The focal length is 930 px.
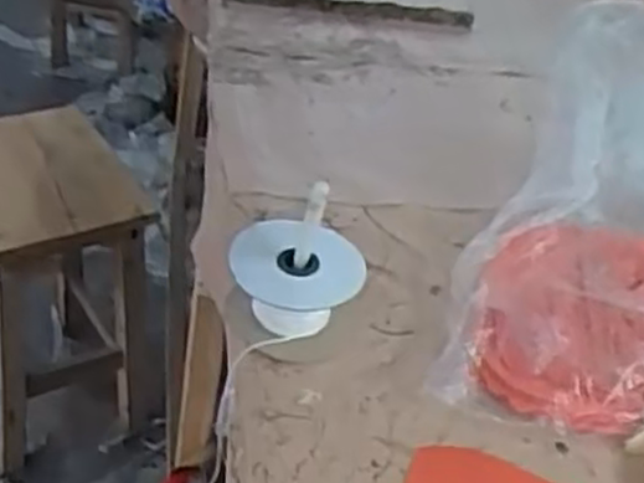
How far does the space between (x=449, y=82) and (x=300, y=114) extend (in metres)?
0.192

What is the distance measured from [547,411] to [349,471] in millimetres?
138

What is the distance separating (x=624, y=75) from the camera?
74.2 centimetres

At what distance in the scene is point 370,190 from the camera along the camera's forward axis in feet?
2.594

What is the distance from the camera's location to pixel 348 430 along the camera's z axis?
0.585m

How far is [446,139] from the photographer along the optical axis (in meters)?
0.930

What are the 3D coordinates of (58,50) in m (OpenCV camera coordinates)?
(-0.668, -0.485, 2.340)

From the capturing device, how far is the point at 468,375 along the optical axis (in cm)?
61.9

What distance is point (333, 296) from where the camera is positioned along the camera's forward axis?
61.0 centimetres

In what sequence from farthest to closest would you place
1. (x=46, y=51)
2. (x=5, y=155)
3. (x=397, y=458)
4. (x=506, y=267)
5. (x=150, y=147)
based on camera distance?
(x=46, y=51) → (x=150, y=147) → (x=5, y=155) → (x=506, y=267) → (x=397, y=458)

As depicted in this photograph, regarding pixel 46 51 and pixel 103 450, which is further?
pixel 46 51

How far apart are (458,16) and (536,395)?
0.591 meters

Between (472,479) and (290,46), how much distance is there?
1.798 feet

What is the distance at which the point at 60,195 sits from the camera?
3.904 ft

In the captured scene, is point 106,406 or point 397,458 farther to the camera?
point 106,406

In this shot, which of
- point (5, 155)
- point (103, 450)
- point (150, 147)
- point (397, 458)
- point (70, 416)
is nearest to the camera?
point (397, 458)

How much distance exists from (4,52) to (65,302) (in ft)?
3.531

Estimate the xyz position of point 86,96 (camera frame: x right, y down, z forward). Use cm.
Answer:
(-55.4, -34.1, 216.8)

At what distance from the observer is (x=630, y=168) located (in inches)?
31.11

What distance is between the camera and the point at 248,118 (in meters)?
0.876

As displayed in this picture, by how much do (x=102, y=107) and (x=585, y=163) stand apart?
1.584 meters

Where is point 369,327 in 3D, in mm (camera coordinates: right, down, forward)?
(33, 60, 659)

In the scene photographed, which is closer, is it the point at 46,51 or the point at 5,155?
the point at 5,155
